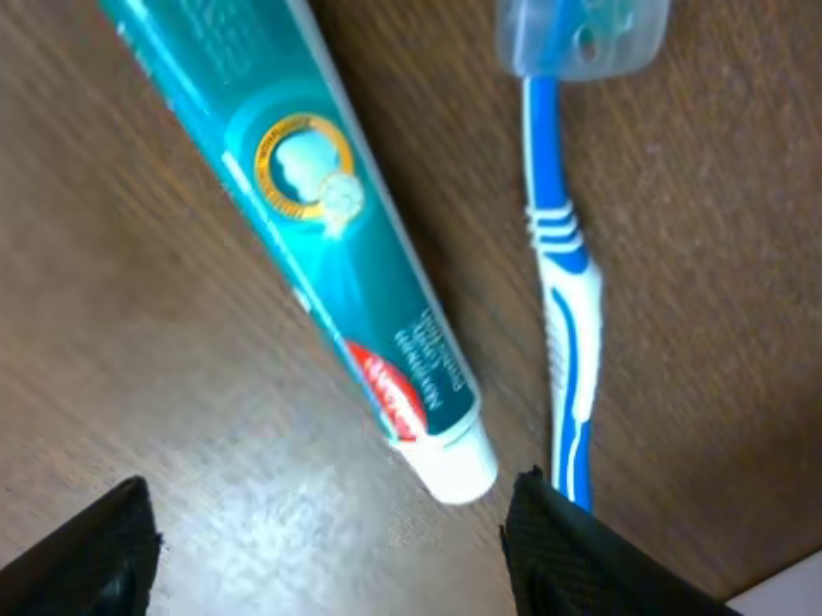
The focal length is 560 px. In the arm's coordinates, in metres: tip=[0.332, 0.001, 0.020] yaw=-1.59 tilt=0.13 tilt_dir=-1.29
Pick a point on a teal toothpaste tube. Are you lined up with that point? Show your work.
Teal toothpaste tube: at (233, 57)
Where the gripper would land: (312, 401)
Error right in the picture ≈ -0.013 m
Error up in the picture ≈ 0.071 m
Picture right, in the arm's axes = (cos(yaw), sin(yaw)) = (cos(-1.59), sin(-1.59)) = (-0.019, -1.000)
Picture up, in the arm's axes = (-sin(yaw), cos(yaw)) = (1.000, -0.019)
Move = error right * picture right + error up * picture up = -0.013 * (-0.019, -1.000) + 0.071 * (1.000, -0.019) = (0.071, 0.012) m
Target = tip + move = (0.332, 0.001) + (0.071, 0.012) = (0.403, 0.013) m
Length of the move = sqrt(0.071^2 + 0.012^2) = 0.072 m
Lined up (within 0.02 m)? 0.072 >= 0.02, so no
